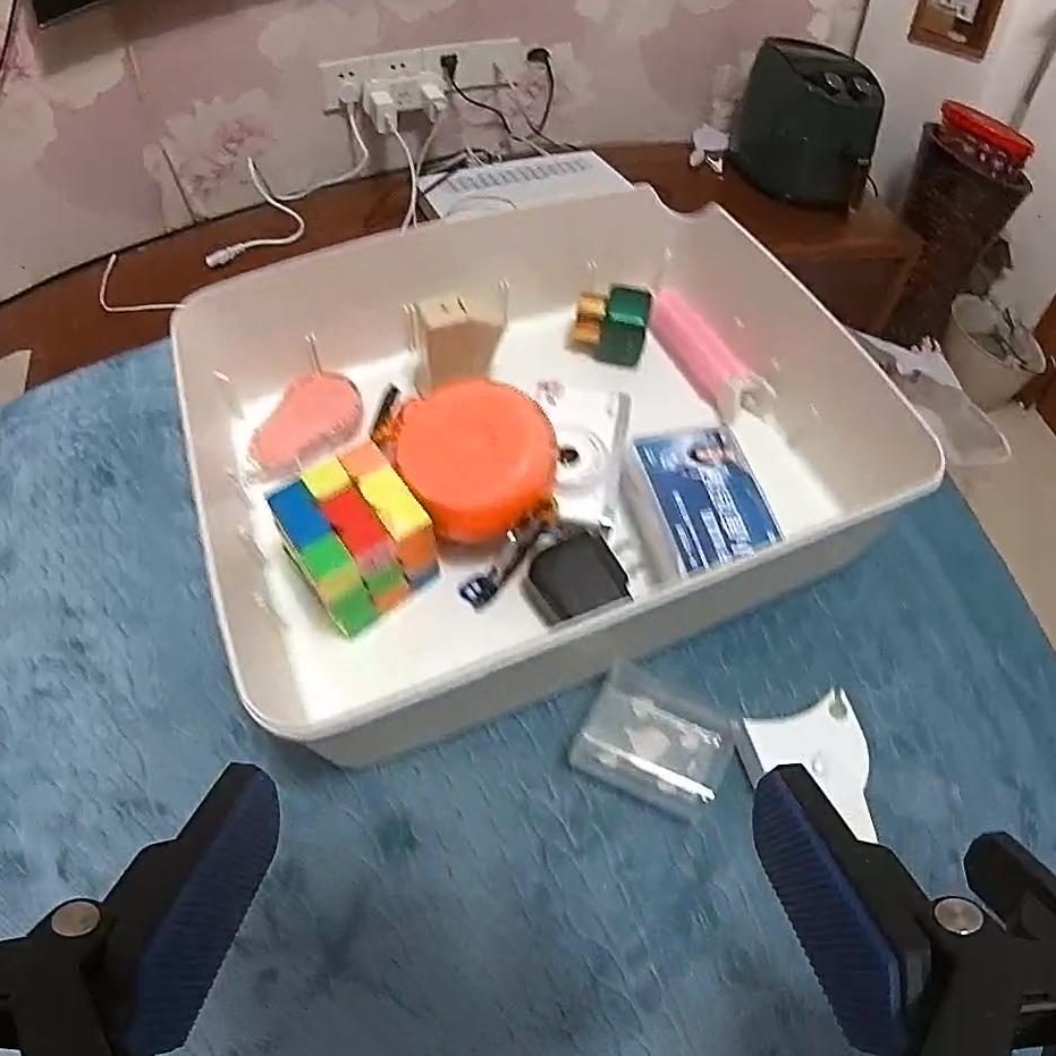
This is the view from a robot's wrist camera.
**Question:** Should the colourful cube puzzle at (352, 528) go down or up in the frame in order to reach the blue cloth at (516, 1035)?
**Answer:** down

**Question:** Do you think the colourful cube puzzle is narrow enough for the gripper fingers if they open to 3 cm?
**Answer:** no

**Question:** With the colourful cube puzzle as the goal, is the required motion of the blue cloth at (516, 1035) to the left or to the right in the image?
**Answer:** left

